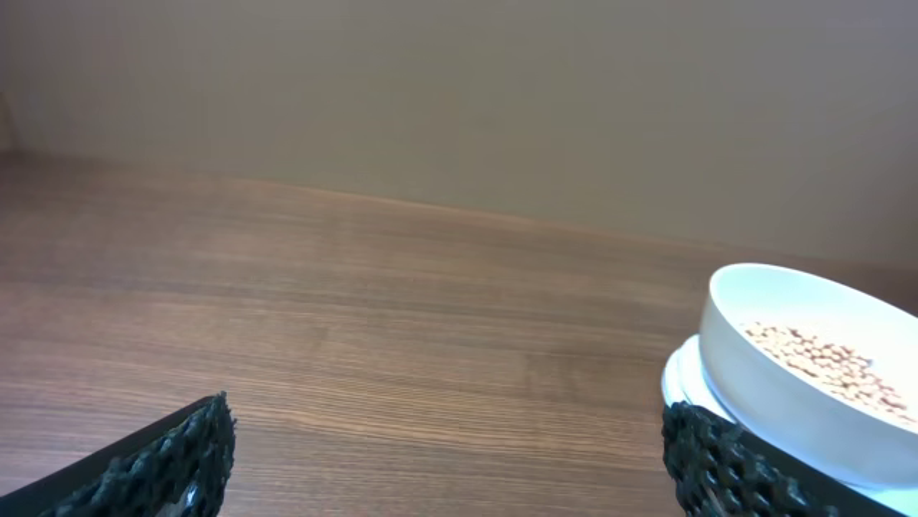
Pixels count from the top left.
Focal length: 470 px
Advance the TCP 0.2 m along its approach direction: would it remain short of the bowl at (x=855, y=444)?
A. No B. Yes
A.
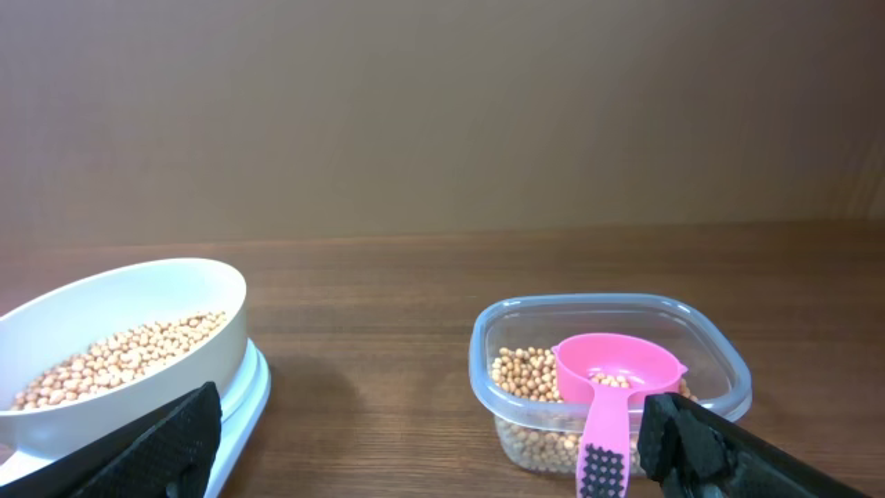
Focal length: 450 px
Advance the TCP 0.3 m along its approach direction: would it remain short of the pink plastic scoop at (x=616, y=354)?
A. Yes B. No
B.
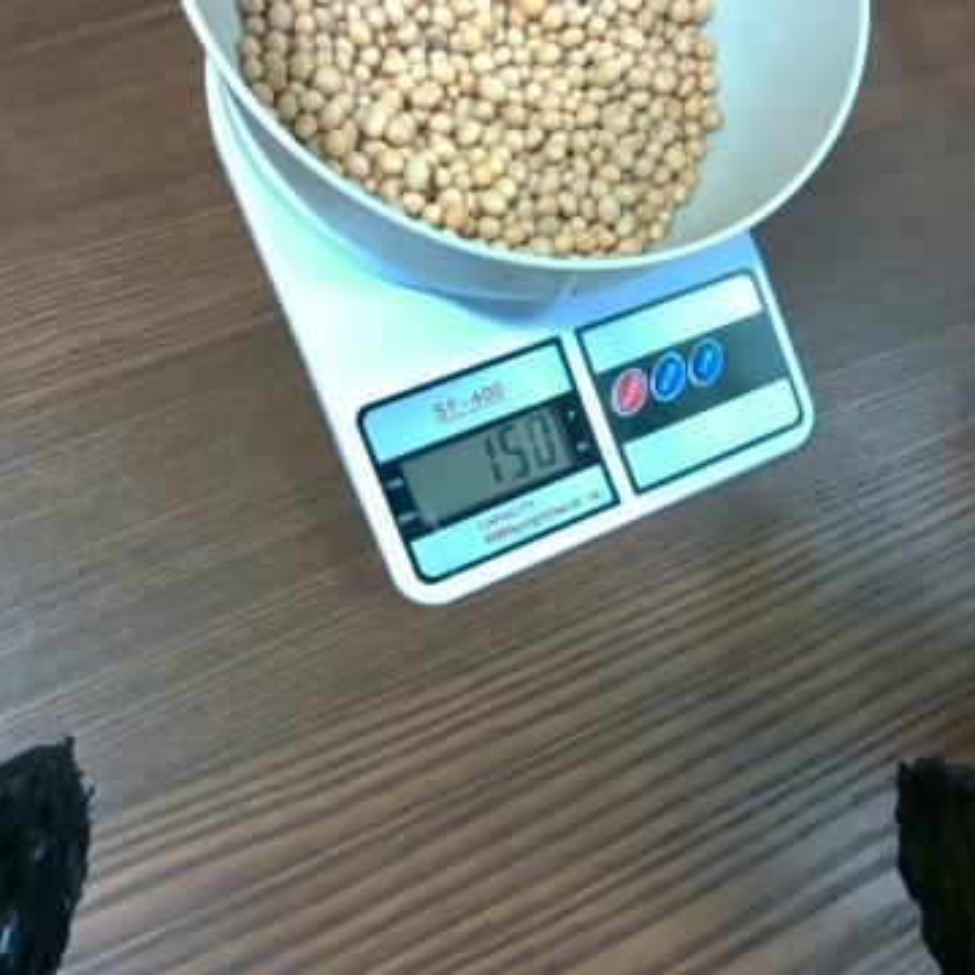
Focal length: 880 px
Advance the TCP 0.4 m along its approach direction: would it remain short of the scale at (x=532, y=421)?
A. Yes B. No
B.
